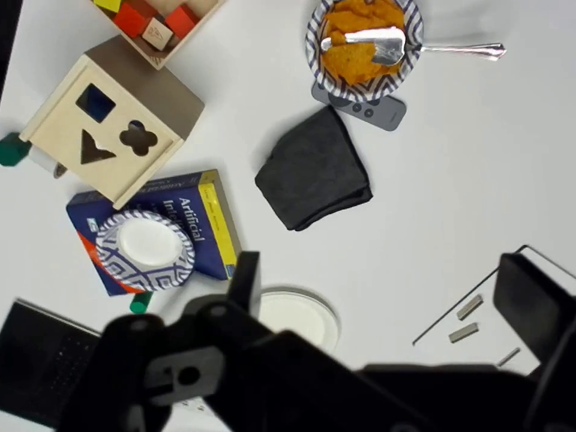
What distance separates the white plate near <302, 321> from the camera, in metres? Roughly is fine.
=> ~0.86 metres
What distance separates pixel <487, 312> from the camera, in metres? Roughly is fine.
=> ~0.84 metres
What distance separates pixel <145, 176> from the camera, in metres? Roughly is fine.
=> ~0.55 metres
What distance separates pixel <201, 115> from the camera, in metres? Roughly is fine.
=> ~0.65 metres
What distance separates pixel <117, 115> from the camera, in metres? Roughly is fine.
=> ~0.52 metres
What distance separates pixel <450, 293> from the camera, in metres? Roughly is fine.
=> ~0.82 metres
